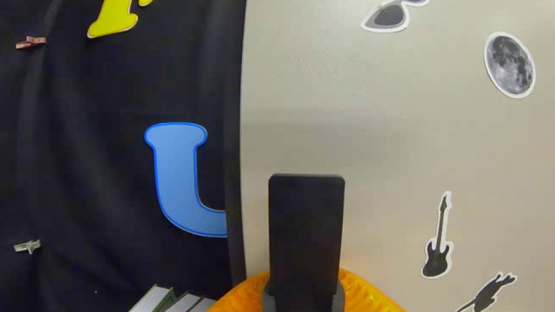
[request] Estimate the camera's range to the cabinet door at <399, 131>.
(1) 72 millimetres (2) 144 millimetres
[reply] (2) 144 millimetres
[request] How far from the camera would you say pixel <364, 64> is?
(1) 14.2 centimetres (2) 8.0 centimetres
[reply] (1) 14.2 centimetres
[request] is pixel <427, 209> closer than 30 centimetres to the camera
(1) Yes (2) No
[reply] (1) Yes
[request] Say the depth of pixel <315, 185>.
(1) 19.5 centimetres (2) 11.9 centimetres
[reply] (2) 11.9 centimetres
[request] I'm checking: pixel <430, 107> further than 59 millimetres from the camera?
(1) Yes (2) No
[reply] (1) Yes
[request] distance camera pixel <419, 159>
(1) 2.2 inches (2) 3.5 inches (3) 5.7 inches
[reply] (3) 5.7 inches
